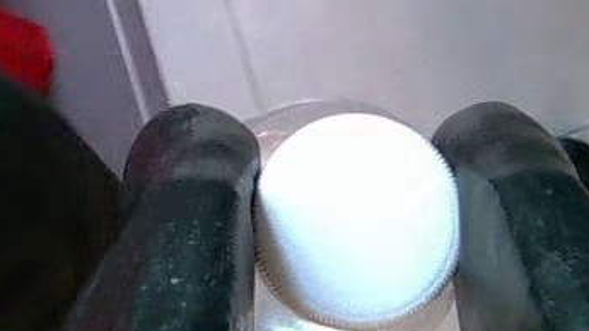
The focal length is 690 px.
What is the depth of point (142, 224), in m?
0.07
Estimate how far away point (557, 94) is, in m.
0.64
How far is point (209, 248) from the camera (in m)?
0.07
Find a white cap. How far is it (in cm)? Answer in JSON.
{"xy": [357, 202], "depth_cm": 8.6}
